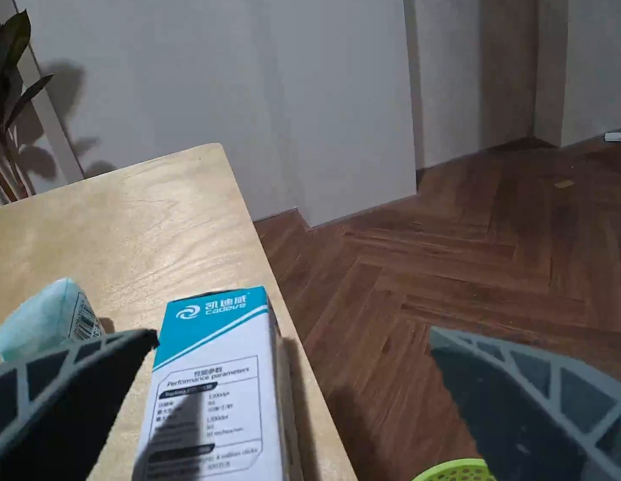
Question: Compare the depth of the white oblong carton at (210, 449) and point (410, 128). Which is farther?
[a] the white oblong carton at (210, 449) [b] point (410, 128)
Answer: [b]

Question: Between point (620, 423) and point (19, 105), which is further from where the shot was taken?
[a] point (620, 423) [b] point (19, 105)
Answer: [b]

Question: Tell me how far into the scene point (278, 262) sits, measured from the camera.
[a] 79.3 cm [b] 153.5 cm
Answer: [b]

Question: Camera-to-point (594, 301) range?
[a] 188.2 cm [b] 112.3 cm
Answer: [b]

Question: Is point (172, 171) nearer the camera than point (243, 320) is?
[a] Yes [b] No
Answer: [b]

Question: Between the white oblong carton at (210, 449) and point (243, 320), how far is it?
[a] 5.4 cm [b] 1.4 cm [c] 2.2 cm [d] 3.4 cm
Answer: [a]

